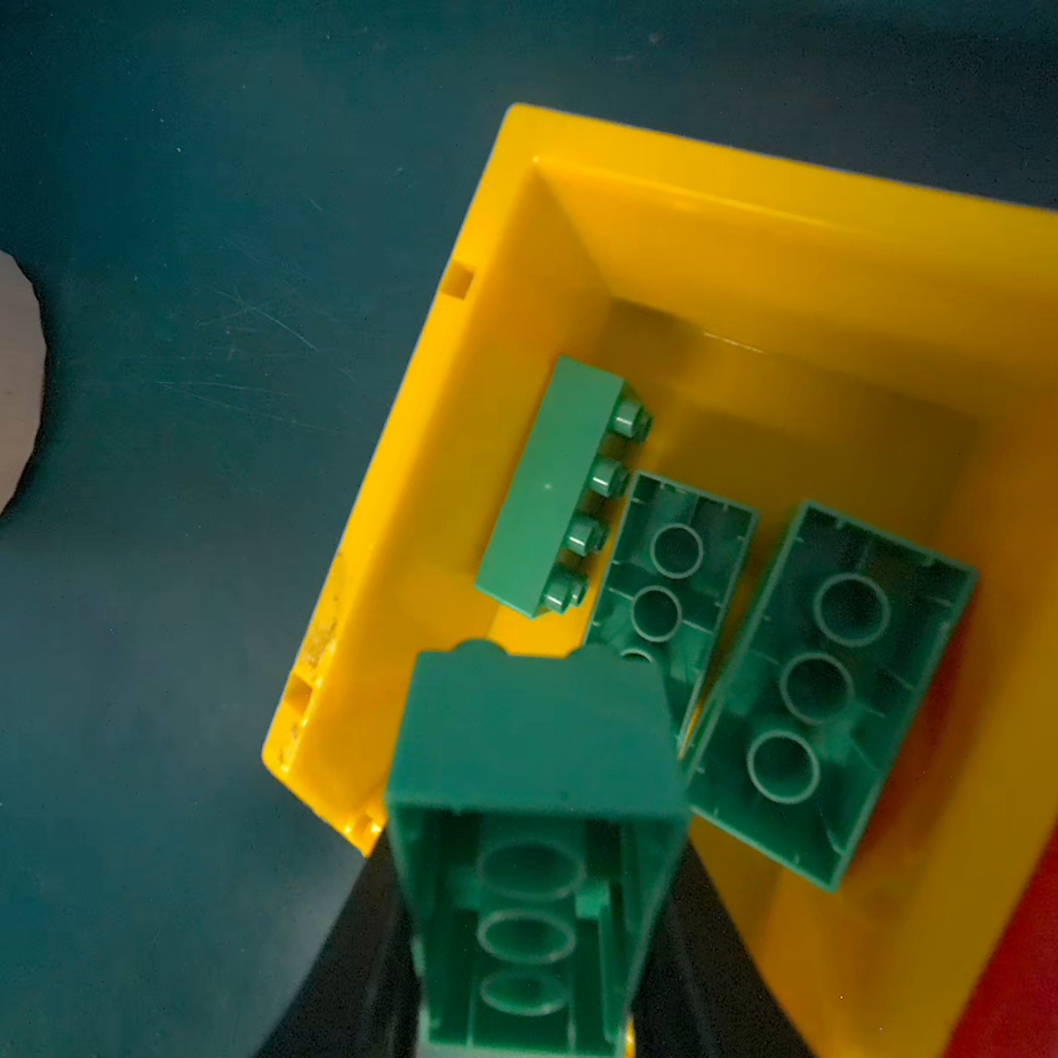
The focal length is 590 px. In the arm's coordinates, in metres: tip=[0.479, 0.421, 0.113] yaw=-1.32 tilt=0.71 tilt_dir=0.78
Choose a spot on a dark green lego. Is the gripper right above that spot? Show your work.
Dark green lego: pixel (860, 604)
Where the gripper would land: (493, 828)
Gap right in the picture ≈ 0.059 m
Gap up in the picture ≈ 0.031 m
Picture right, in the arm's axes = (cos(yaw), sin(yaw)) = (cos(-1.32), sin(-1.32)) = (0.248, -0.969)
Picture up, in the arm's axes = (-sin(yaw), cos(yaw)) = (0.969, 0.248)
Move = gap right × picture right + gap up × picture up = 0.059 × (0.248, -0.969) + 0.031 × (0.969, 0.248) = (0.045, -0.049) m
Target = tip + move = (0.479, 0.421) + (0.045, -0.049) = (0.524, 0.372) m
Length of the move = √(0.045² + (-0.049)²) = 0.067 m
Lined up (within 0.02 m)? 0.067 ≥ 0.02, so no
